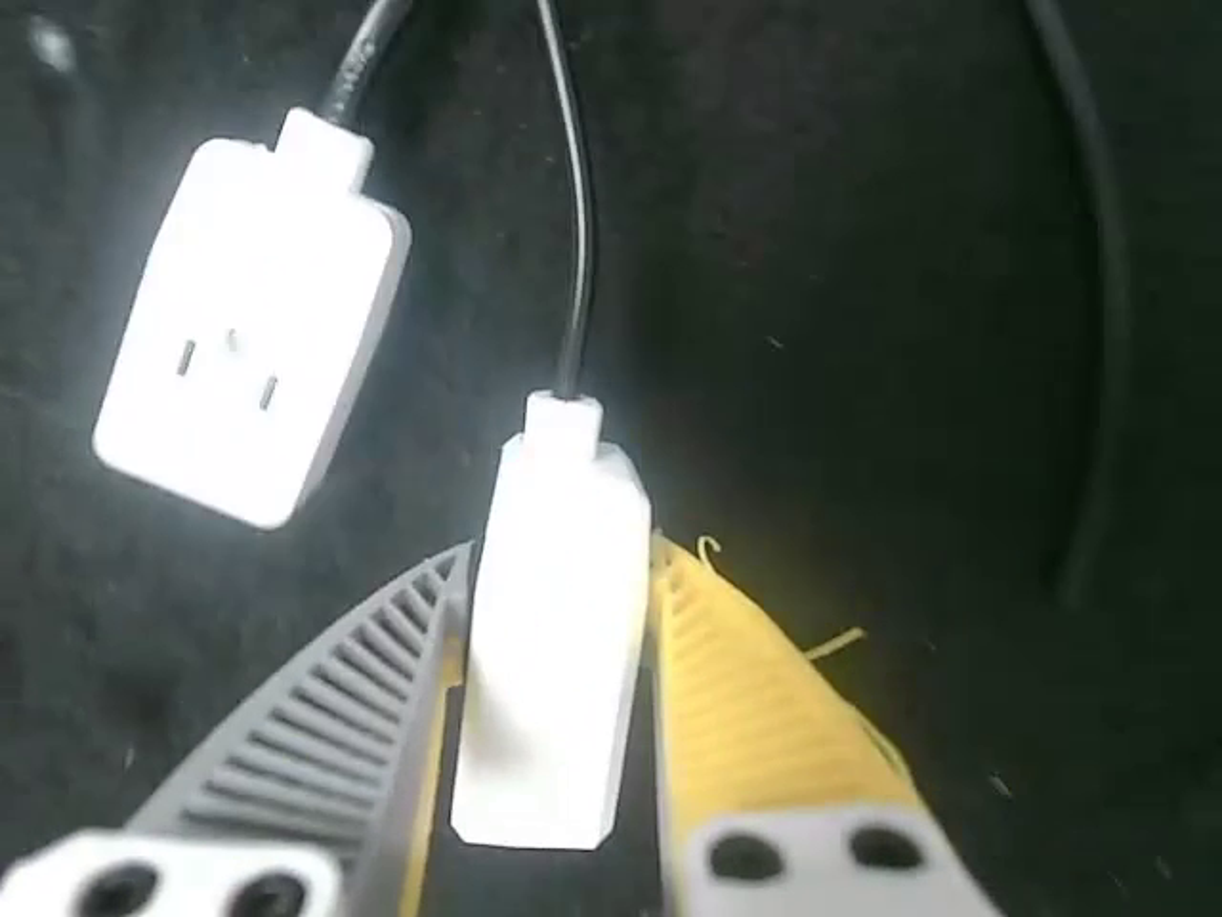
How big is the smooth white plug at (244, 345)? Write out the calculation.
Real size: about 5.5 cm
Endpoints: (184, 495), (332, 126)
Apparent size = sqrt((332 - 184)^2 + (495 - 126)^2) = 398 px
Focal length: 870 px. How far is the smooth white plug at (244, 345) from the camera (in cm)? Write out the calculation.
Depth = focal length * real size / apparent size = 870 * 5.5 / 398 = 12.0 cm
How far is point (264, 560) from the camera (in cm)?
15.0
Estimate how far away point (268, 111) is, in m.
0.130
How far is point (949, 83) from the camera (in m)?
0.123
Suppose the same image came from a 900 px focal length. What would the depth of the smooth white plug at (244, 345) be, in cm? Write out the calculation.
Depth = focal length * real size / apparent size = 900 * 5.5 / 398 = 12.4 cm
